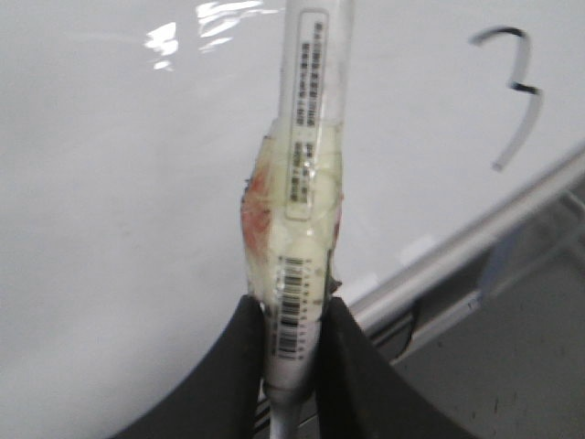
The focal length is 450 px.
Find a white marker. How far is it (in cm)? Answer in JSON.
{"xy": [306, 182], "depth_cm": 9.7}
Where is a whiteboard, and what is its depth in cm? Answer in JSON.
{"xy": [110, 182], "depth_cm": 19.8}
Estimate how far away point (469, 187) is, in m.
0.270
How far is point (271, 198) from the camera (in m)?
0.100
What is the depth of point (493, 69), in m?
0.253
